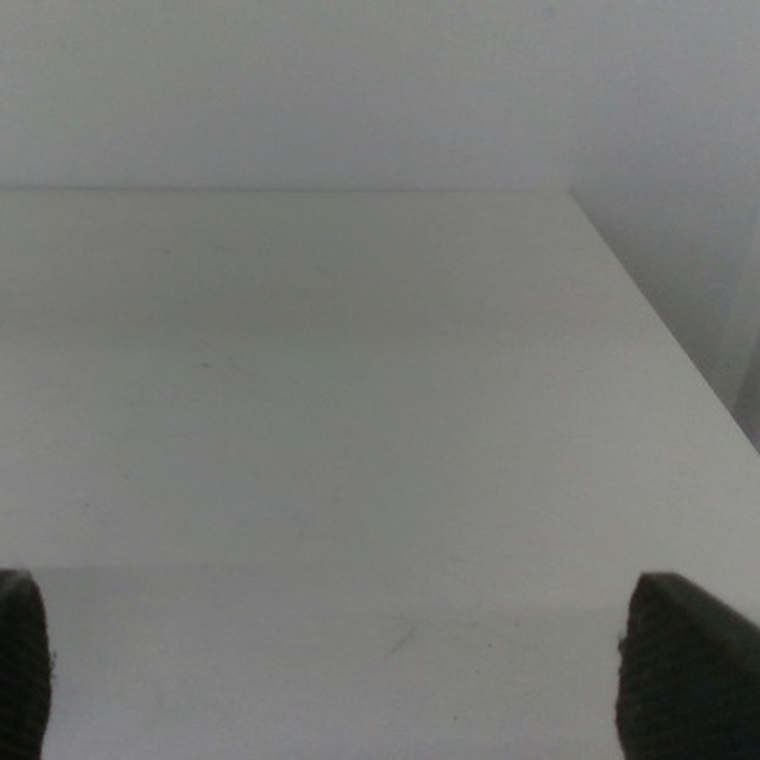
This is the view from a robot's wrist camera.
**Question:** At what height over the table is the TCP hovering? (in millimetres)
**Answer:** 147 mm

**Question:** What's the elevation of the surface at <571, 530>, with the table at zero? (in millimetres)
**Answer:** 0 mm

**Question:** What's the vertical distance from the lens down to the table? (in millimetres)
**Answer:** 237 mm

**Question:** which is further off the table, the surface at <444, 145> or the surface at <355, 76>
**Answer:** the surface at <355, 76>

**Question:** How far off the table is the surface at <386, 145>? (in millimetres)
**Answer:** 31 mm

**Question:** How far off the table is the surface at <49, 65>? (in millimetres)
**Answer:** 79 mm

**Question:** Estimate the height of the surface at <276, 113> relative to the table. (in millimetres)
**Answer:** 51 mm

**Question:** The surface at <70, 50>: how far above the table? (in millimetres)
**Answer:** 88 mm

